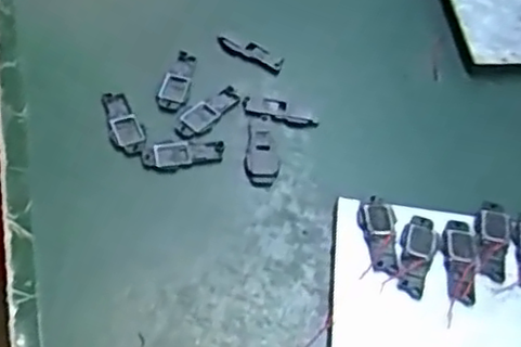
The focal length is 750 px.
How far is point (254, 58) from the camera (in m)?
0.408
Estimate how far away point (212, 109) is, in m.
0.383
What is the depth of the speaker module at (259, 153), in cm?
37.1
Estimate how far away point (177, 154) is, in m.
0.367
